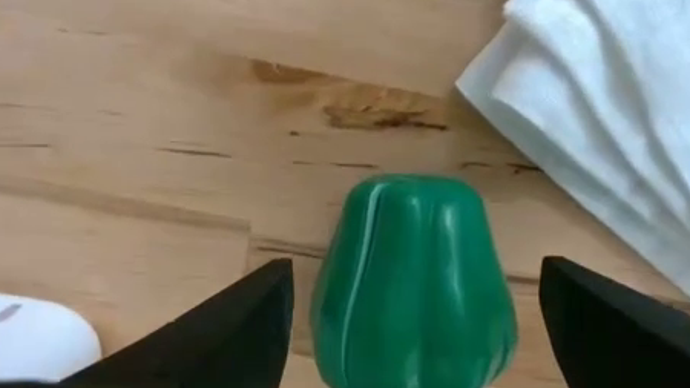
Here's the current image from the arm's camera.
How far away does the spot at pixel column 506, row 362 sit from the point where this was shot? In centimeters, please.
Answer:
11 centimeters.
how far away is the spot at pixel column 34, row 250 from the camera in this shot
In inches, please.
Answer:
6 inches.
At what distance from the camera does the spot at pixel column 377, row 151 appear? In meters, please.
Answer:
0.13 meters.
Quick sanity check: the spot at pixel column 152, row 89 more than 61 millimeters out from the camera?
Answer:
Yes.
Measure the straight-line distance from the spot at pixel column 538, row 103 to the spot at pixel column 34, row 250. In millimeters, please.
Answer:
144 millimeters.
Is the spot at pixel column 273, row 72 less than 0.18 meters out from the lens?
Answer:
Yes.
